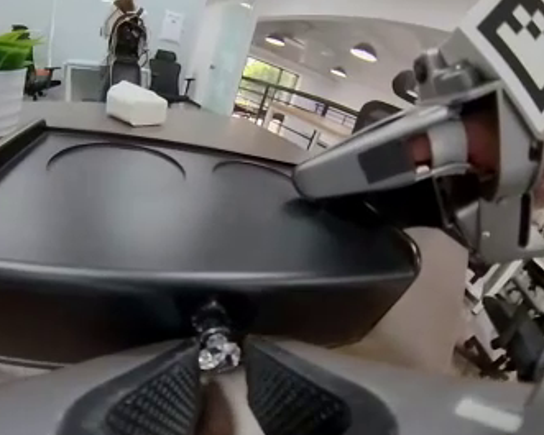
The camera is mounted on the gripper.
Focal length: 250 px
Estimate the distance between the camera and the small glassy drawer knob at (x=214, y=342).
[A] 0.212 metres
[B] 0.104 metres
[C] 0.432 metres
[D] 0.051 metres
B
quick check: the spot at pixel (x=133, y=123) or the lid at (x=160, y=212) closer to cam?
[A] the lid at (x=160, y=212)
[B] the spot at pixel (x=133, y=123)
A
What's the depth of the spot at pixel (x=170, y=0) in this frame?
[A] 2.739 metres
[B] 1.049 metres
[C] 1.695 metres
A
Check whether the distance from the camera to the spot at pixel (x=237, y=143) exceeds 1 metre.
[A] Yes
[B] No
B
Estimate how far from the lens the spot at pixel (x=165, y=9) is.
[A] 8.648 metres
[B] 4.895 metres
[C] 2.771 metres
[D] 15.279 metres
C
Measure how far the lid at (x=160, y=212) and the small glassy drawer knob at (x=214, y=342) are from each other.
[A] 0.065 metres
[B] 0.099 metres
A
